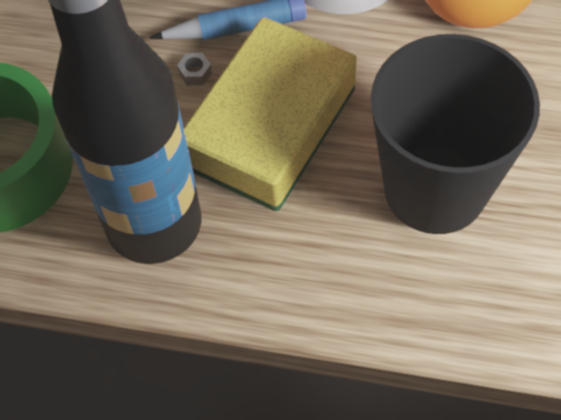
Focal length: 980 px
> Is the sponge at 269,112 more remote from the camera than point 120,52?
Yes.
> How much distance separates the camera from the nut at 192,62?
25.8 in.
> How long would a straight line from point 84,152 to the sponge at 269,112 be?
5.8 in.
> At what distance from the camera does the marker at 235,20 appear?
25.8 in.
